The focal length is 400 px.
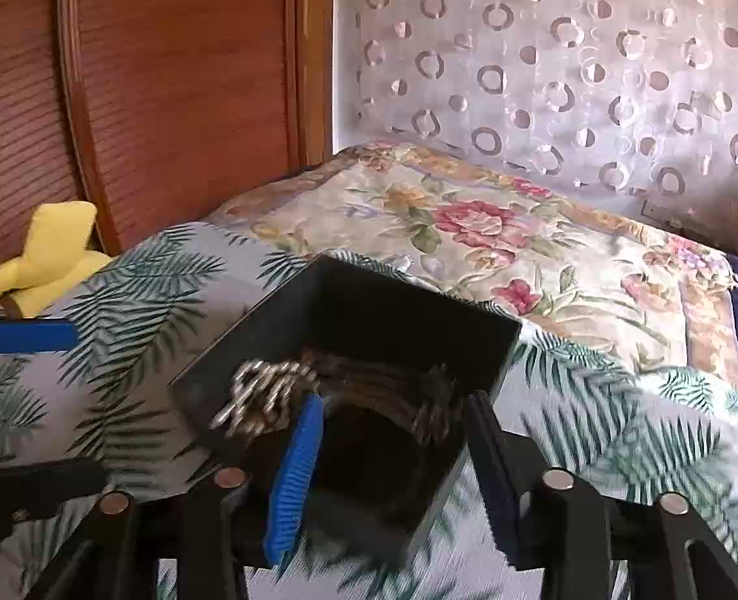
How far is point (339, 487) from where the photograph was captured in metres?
0.174

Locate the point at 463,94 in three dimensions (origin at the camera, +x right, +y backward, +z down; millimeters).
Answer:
(454, -1767, -1023)

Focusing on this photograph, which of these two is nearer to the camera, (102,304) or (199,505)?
(199,505)

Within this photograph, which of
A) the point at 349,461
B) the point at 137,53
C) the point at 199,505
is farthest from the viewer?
the point at 137,53

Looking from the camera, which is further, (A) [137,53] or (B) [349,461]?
(A) [137,53]

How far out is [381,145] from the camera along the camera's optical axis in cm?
132.6

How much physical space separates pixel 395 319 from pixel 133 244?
884mm

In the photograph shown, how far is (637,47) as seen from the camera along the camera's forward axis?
1186 millimetres

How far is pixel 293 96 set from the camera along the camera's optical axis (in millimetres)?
1169

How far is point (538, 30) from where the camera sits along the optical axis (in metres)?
1.392

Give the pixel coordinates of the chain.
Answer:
[258,390]

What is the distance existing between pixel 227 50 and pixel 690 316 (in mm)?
1335

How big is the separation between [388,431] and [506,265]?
0.725m

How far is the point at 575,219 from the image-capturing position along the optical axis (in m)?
1.043

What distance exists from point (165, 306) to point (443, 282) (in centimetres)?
57.7

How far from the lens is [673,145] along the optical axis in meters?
1.328

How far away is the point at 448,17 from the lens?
5.134 feet

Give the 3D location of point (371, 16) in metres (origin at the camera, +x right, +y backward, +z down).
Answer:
(-0.009, -1.742, -1.499)
